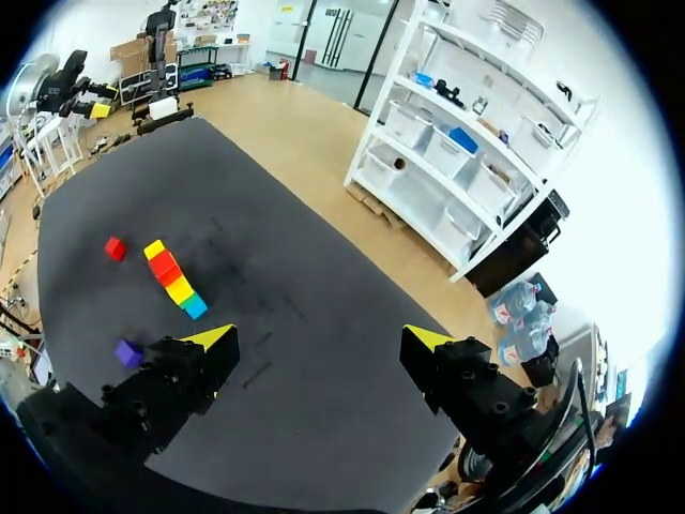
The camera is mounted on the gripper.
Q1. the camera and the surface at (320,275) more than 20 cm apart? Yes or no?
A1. yes

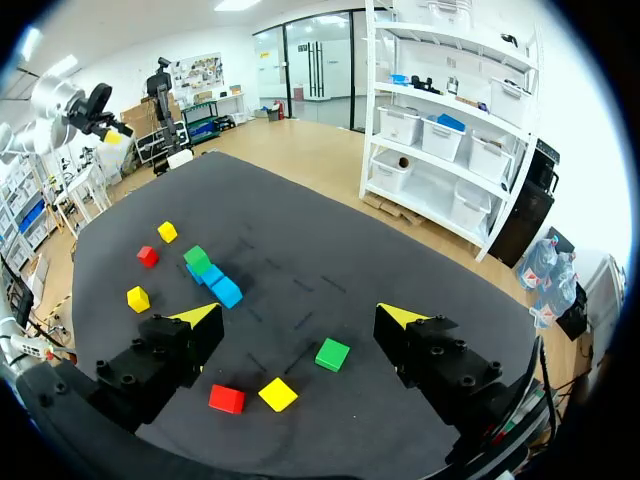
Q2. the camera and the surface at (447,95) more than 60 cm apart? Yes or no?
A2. yes

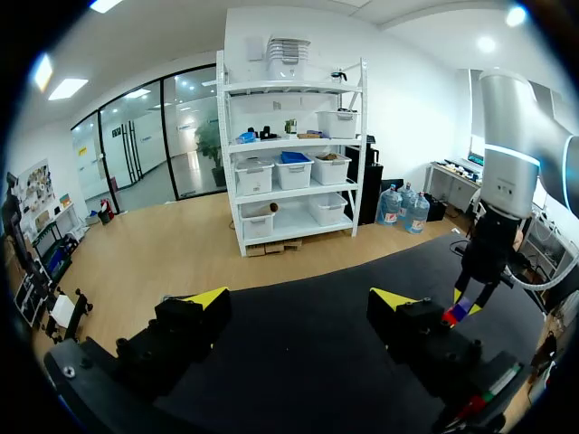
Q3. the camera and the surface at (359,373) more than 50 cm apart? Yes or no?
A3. no

